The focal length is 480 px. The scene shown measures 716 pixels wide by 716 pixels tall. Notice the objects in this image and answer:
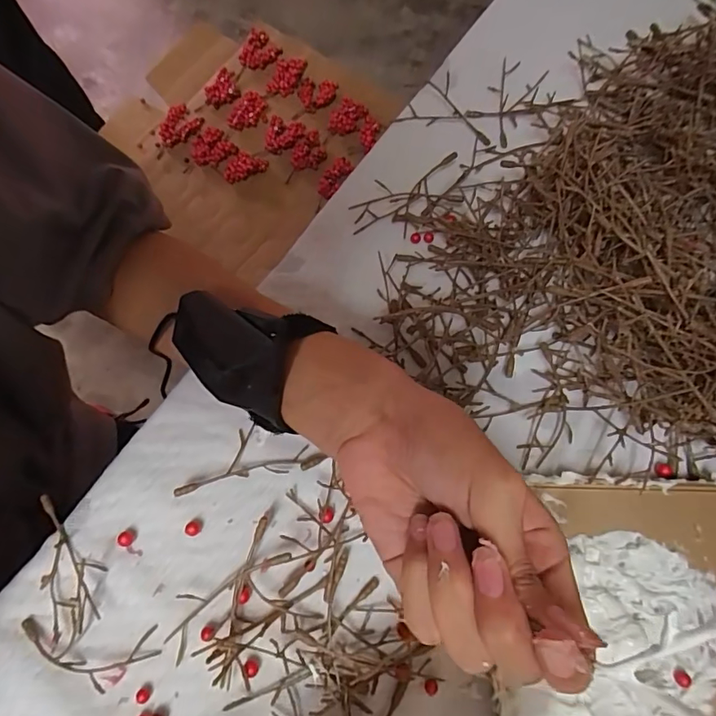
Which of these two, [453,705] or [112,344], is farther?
[112,344]

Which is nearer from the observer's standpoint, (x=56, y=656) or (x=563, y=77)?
(x=56, y=656)

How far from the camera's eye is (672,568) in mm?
277

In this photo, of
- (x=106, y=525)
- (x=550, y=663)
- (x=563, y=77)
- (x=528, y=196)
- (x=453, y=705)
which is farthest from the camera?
(x=563, y=77)

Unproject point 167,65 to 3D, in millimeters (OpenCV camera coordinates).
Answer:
(-310, -476, 786)

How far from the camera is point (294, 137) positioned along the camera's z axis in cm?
71.7

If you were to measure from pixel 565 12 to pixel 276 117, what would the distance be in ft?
1.34

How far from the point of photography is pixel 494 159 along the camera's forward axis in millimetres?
377

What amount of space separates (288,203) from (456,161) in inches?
14.81

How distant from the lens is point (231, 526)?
28.9cm

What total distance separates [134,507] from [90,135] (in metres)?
0.24

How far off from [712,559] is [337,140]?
2.214 ft

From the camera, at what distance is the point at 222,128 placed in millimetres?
736

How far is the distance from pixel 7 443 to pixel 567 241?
41.1cm

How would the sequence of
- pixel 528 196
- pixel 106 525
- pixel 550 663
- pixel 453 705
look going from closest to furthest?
pixel 550 663 → pixel 453 705 → pixel 106 525 → pixel 528 196

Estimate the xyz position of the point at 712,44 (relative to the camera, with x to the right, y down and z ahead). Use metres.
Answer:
(0.254, -0.225, 0.341)

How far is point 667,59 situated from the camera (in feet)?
1.19

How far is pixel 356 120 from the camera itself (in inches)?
28.29

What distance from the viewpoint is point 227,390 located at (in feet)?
0.69

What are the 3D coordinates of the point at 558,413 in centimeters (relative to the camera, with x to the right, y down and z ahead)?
(12.7, 3.5, 30.5)

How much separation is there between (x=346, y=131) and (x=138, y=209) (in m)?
0.51

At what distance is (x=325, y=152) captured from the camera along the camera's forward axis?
0.70 meters

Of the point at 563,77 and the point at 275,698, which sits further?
the point at 563,77
